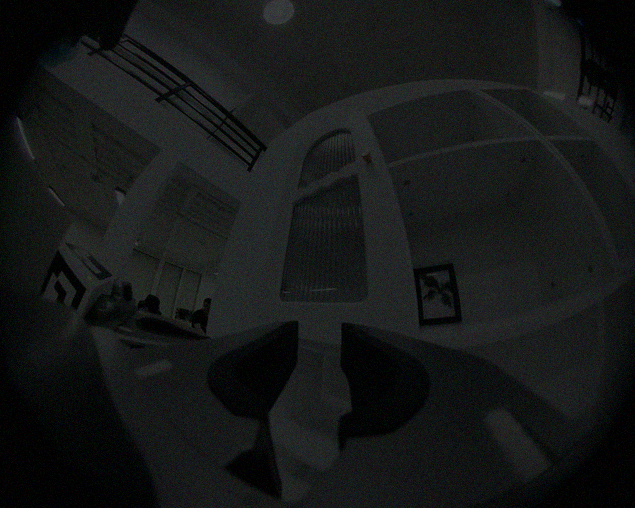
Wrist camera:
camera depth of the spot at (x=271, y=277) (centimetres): 31.5
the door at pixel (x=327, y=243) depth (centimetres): 27.0
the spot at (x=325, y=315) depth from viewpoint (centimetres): 21.1
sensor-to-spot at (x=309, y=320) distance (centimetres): 22.3
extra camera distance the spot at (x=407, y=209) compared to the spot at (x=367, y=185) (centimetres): 11.8
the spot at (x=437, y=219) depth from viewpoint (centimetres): 38.2
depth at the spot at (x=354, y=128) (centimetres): 35.6
